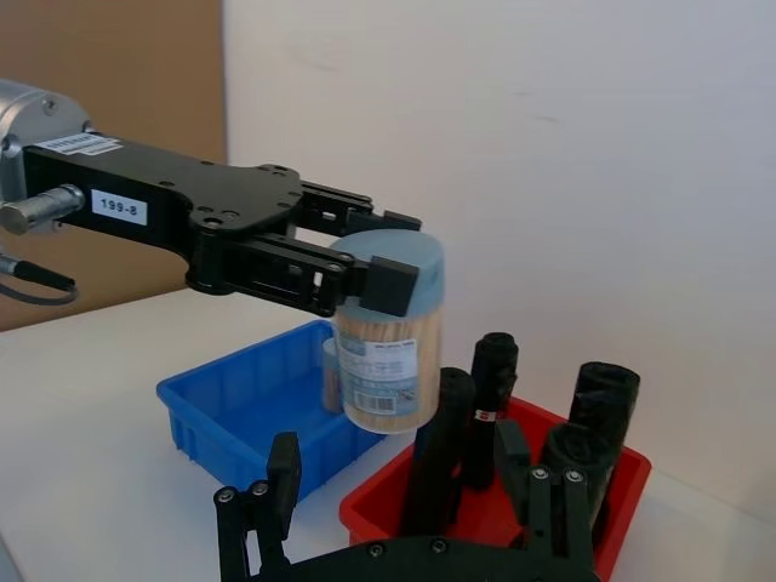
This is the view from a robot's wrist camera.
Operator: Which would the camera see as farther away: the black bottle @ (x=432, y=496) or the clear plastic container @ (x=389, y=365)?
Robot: the black bottle
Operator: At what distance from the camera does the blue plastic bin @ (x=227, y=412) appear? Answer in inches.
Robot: 21.2 inches
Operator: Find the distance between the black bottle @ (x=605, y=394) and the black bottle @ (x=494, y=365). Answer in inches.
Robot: 3.6 inches
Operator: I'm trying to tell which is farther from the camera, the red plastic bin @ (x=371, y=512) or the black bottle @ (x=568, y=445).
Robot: the red plastic bin
